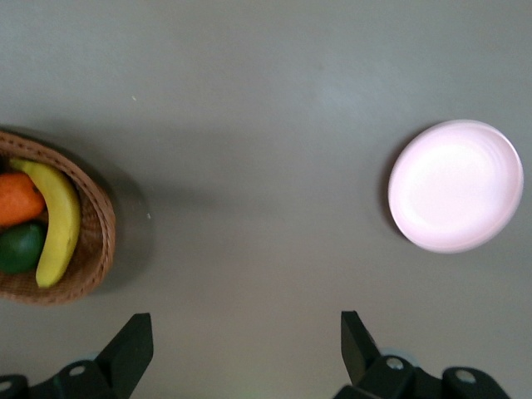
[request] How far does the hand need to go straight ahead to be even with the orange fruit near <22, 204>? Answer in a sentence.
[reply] The gripper's remaining advance to be level with the orange fruit near <22, 204> is 28.0 centimetres.
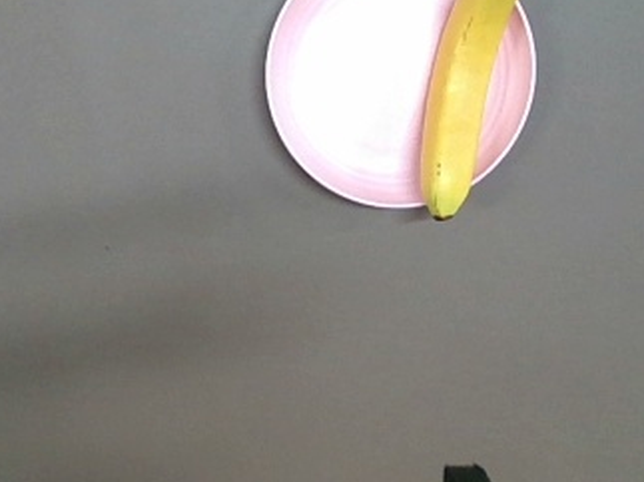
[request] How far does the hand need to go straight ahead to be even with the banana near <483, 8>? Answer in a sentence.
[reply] The gripper's remaining advance to be level with the banana near <483, 8> is 37.5 centimetres.
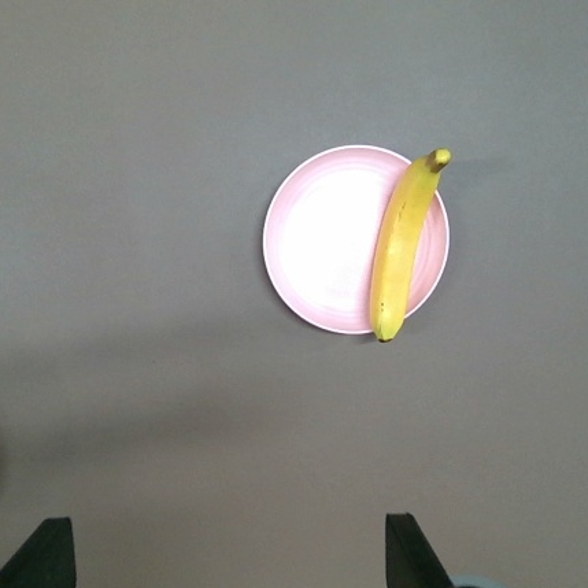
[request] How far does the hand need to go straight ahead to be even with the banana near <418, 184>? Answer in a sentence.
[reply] The gripper's remaining advance to be level with the banana near <418, 184> is 36.9 centimetres.
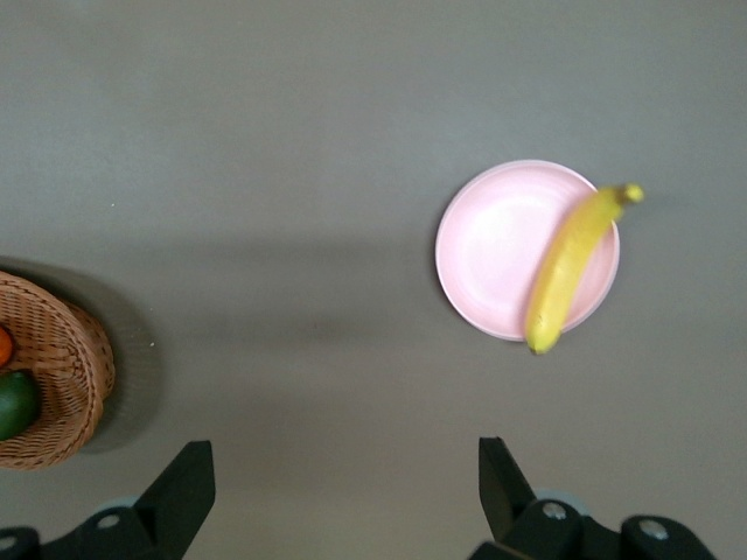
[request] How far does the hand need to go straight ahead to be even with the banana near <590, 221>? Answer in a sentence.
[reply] The gripper's remaining advance to be level with the banana near <590, 221> is 29.9 centimetres.
